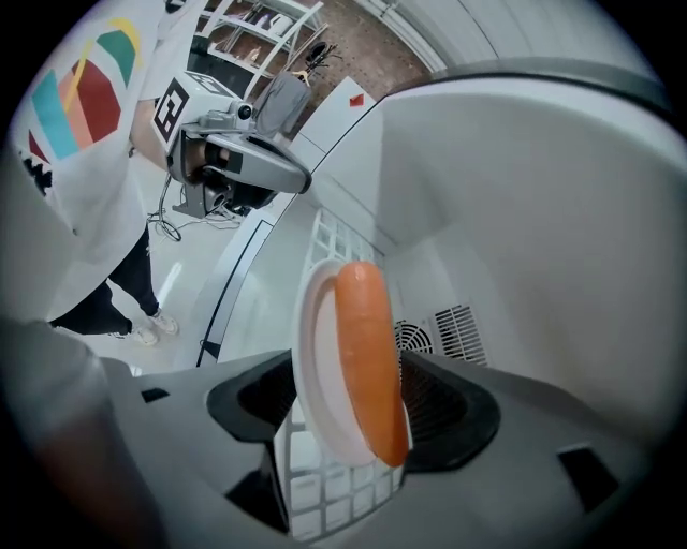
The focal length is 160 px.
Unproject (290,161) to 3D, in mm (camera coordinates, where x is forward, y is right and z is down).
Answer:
(133, -53, -108)

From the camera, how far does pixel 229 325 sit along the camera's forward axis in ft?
0.904

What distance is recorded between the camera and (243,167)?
11.6cm

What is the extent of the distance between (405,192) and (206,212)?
258 mm

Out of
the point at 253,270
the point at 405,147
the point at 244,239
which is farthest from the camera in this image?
the point at 244,239

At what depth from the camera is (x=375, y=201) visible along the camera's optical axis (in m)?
0.212

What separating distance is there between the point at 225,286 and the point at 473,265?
497mm

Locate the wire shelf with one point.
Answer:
(319, 502)

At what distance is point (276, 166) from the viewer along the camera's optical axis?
120 millimetres

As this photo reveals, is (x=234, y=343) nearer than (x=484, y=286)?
No

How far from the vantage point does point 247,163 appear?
11.4cm

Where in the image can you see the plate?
[315,375]

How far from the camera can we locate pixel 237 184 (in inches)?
6.36

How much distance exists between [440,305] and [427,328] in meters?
0.037

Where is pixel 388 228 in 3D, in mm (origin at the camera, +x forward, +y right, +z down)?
(248, 68, -71)

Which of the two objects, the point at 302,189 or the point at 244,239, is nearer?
the point at 302,189

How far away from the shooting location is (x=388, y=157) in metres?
0.163

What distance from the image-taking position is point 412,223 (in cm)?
23.6

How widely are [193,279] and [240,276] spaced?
2.861 feet
